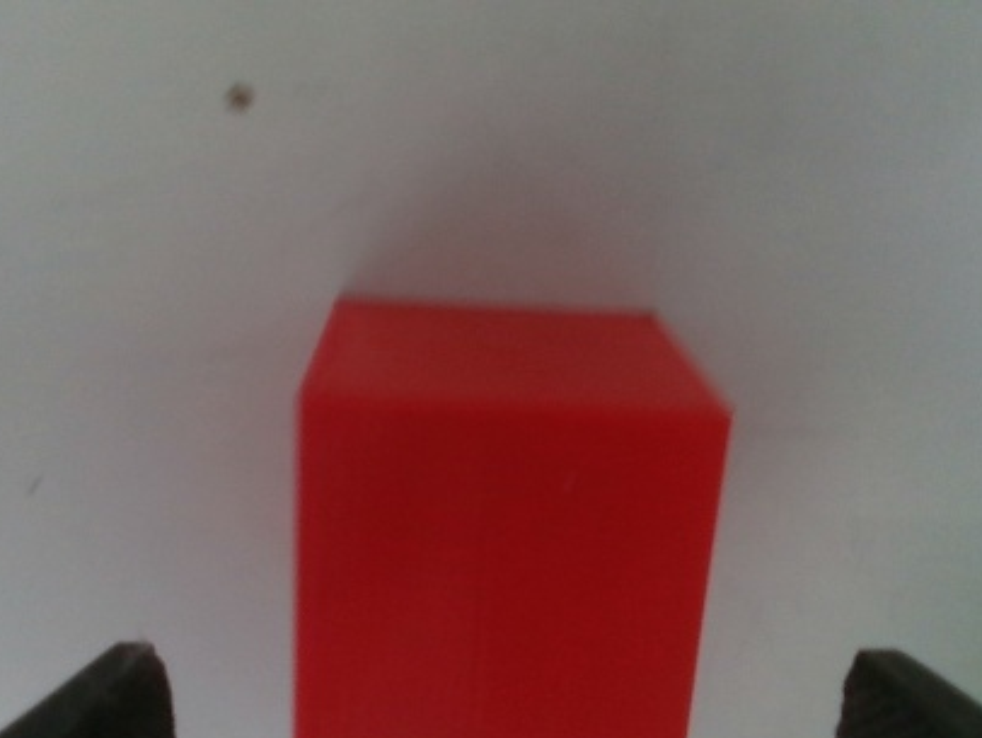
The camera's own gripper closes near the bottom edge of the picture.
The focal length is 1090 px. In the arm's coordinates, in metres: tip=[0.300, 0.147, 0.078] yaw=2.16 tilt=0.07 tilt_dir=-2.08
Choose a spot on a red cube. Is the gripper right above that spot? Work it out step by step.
Red cube: at (504, 569)
Where the gripper would land: (505, 643)
Gap right in the image ≈ 0.000 m
Gap up in the image ≈ 0.009 m
Image right, in the arm's axes = (cos(yaw), sin(yaw)) = (cos(2.16), sin(2.16)) = (-0.556, 0.831)
Image up, in the arm's axes = (-sin(yaw), cos(yaw)) = (-0.831, -0.556)
Move = gap right · image right + gap up · image up = 0.000 · (-0.556, 0.831) + 0.009 · (-0.831, -0.556) = (-0.007, -0.005) m
New position = tip + move = (0.300, 0.147) + (-0.007, -0.005) = (0.293, 0.142) m
Distance to move = √((-0.007)² + (-0.005)²) = 0.009 m
Lined up (within 0.02 m)? 0.009 < 0.02, so yes
